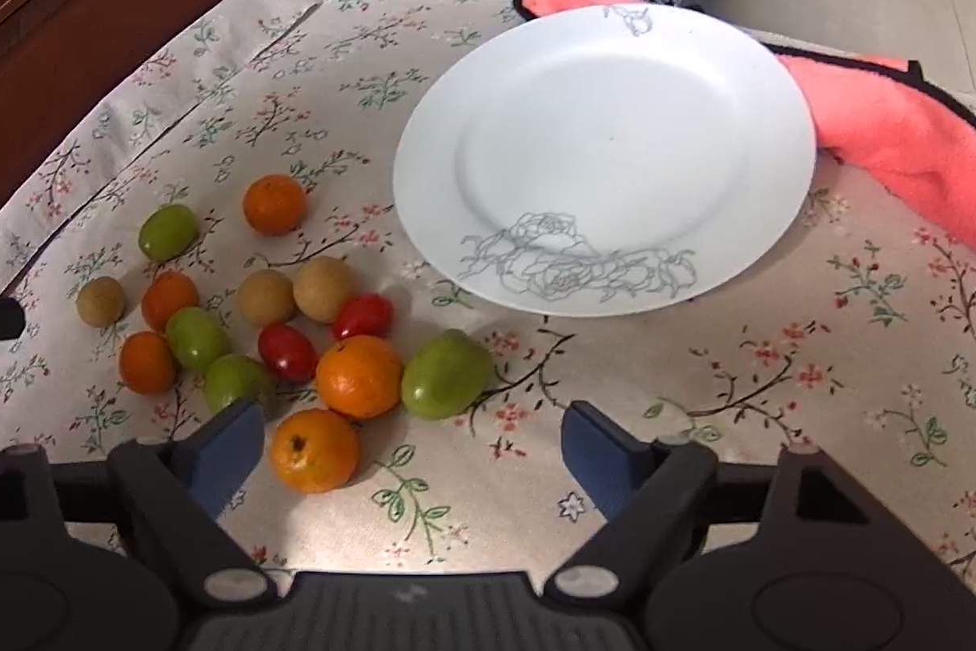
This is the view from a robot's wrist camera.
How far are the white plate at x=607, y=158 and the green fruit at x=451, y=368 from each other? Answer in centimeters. 13
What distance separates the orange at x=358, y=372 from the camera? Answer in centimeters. 21
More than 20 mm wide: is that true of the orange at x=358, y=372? yep
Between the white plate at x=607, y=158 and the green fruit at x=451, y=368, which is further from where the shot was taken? white plate
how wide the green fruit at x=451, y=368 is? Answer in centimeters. 3
